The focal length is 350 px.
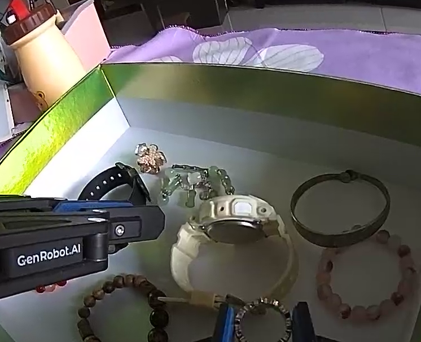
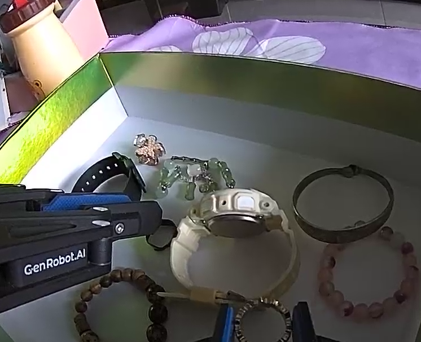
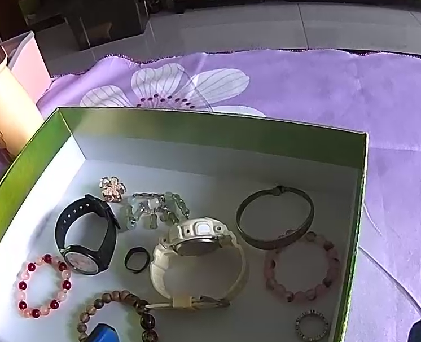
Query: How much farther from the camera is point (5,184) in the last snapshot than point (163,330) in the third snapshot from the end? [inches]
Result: 3.5 inches
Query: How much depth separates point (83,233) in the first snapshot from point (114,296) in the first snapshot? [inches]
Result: 3.5 inches
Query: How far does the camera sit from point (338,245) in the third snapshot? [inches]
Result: 9.4 inches
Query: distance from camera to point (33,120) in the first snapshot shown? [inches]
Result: 16.3 inches
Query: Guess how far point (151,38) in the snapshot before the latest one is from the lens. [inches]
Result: 17.4 inches
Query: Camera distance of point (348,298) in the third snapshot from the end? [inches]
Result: 6.3 inches
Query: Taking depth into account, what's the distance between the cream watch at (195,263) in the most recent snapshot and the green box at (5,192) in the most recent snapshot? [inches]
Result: 6.9 inches
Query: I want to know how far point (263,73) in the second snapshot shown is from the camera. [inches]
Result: 8.0 inches
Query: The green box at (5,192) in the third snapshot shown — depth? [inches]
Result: 10.4 inches
